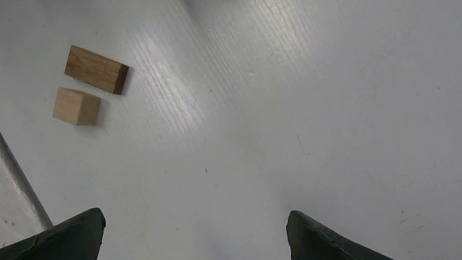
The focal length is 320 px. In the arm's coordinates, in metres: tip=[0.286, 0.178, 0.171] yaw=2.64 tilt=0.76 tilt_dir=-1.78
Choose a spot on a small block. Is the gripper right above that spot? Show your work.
Small block: pixel (104, 73)
Going straight down, the gripper lands at: (247, 171)
Offset right in the image ≈ -0.137 m
Offset up in the image ≈ 0.091 m
Image right, in the arm's axes = (cos(yaw), sin(yaw)) = (cos(2.64), sin(2.64)) = (-0.877, 0.481)
Image up, in the arm's axes = (-sin(yaw), cos(yaw)) = (-0.481, -0.877)
Move = offset right · image right + offset up · image up = -0.137 · (-0.877, 0.481) + 0.091 · (-0.481, -0.877) = (0.076, -0.146) m
Target = tip + move = (0.286, 0.178) + (0.076, -0.146) = (0.362, 0.032) m
Distance to move = √(0.076² + (-0.146)²) = 0.165 m
Lined up (within 0.02 m)? 0.165 ≥ 0.02, so no
